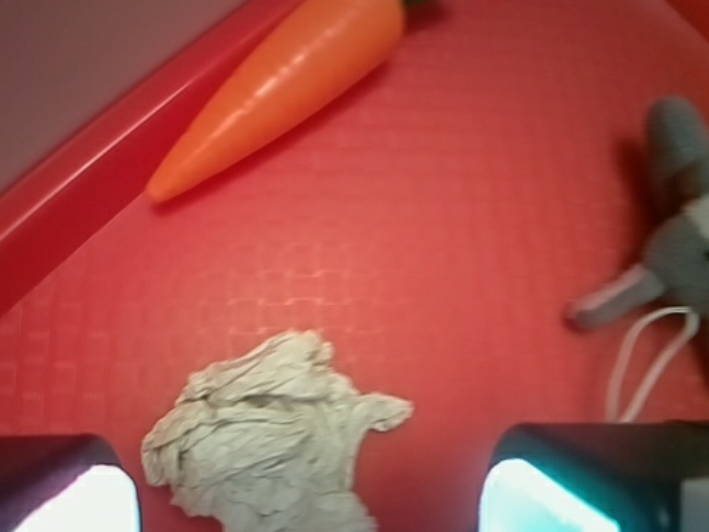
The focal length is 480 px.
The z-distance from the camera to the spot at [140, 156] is 12.8 cm.
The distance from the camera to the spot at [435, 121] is 15.8 cm.
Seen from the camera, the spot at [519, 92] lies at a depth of 16.8 cm.
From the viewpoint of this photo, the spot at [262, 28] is 13.7 cm away.
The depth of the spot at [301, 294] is 13.4 cm.
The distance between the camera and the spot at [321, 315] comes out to 13.3 cm.
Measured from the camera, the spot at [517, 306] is 14.7 cm away.
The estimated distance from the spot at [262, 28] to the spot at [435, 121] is 6.0 cm.
